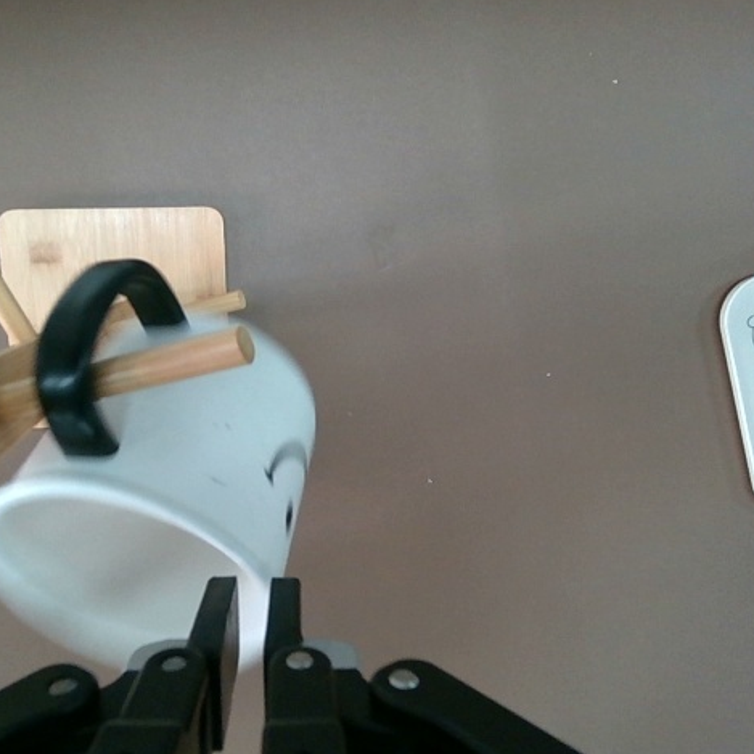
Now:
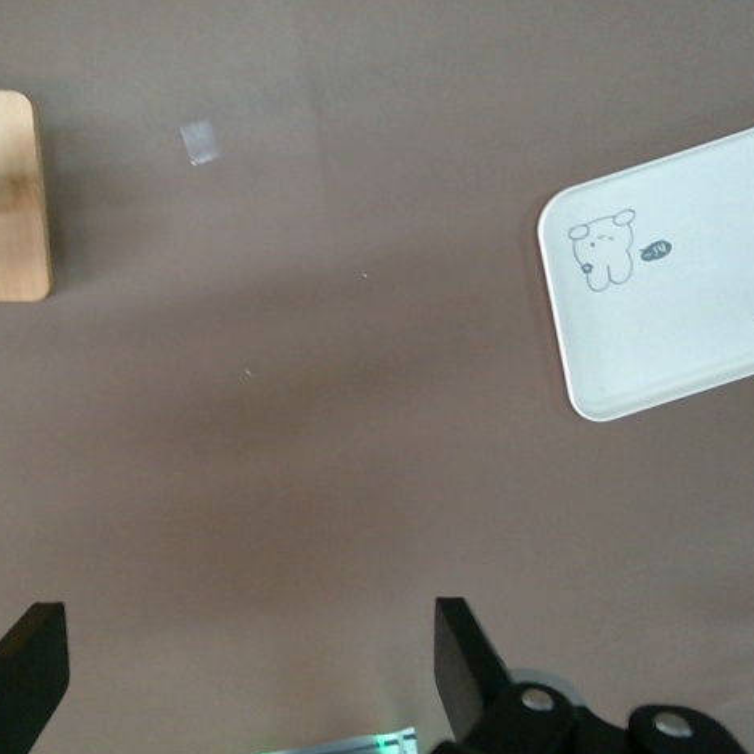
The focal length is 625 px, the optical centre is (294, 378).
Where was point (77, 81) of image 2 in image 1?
[267, 193]
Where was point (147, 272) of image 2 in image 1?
[330, 382]
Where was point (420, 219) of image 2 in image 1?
[603, 315]
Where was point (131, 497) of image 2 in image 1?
[304, 620]
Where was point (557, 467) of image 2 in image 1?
[739, 558]
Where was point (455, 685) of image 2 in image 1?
on the gripper
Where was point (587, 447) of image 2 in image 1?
out of view
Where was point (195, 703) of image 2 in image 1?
out of view
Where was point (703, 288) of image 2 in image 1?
out of view
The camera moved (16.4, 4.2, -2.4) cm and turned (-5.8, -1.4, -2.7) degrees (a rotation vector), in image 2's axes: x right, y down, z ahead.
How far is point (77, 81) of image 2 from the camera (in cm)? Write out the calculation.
Match in image 1: (267, 193)
Lens distortion: small
With the camera's turn undone = (267, 193) rotated by (5.8, 1.4, 2.7) degrees = (292, 121)
Disparity in x = 292 - 77 = 215 px
Pixels from centre = 292 - 294 = -2 px
Depth = (focal length * move right - pixels from centre * move ahead) / disparity = (625 * 16.4 - (-2) * (-2.4)) / 215 = (10250 - 4.8) / 215 = 10245.2 / 215 = 47.7 cm
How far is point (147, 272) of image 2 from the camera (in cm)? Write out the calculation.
Match in image 1: (330, 382)
Lens distortion: small
With the camera's turn undone = (330, 382) rotated by (5.8, 1.4, 2.7) degrees = (347, 321)
Disparity in x = 347 - 147 = 200 px
Pixels from centre = 347 - 294 = 53 px
Depth = (focal length * move right - pixels from centre * move ahead) / disparity = (625 * 16.4 - 53 * (-2.4)) / 200 = (10250 - (-127.2)) / 200 = 10377.2 / 200 = 51.9 cm
